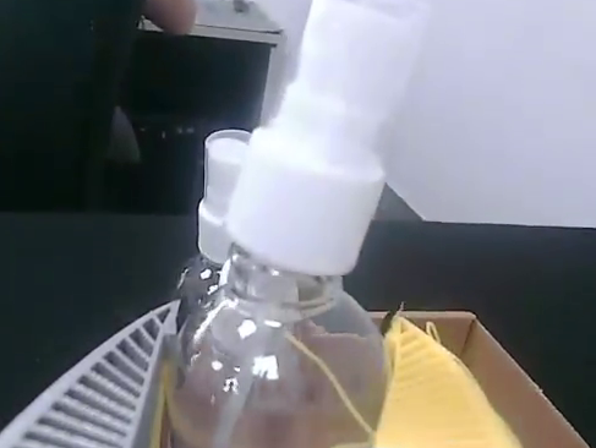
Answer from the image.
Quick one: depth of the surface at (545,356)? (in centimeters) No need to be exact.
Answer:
39 cm
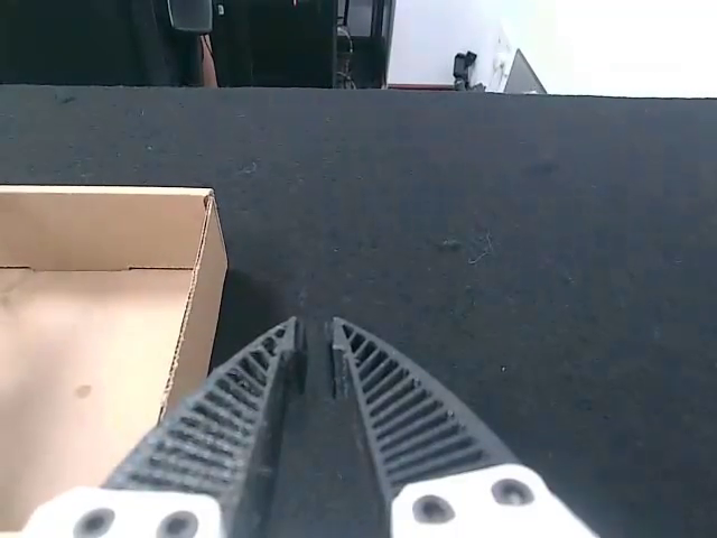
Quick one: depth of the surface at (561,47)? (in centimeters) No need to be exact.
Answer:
101 cm
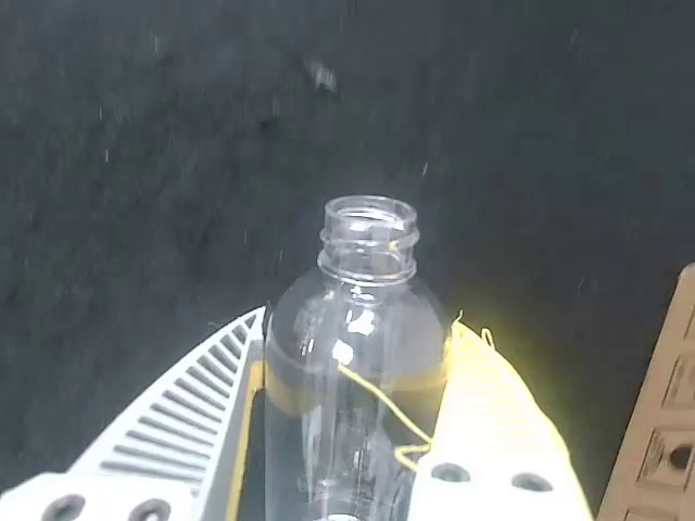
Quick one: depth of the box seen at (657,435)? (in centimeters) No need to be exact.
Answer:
19 cm
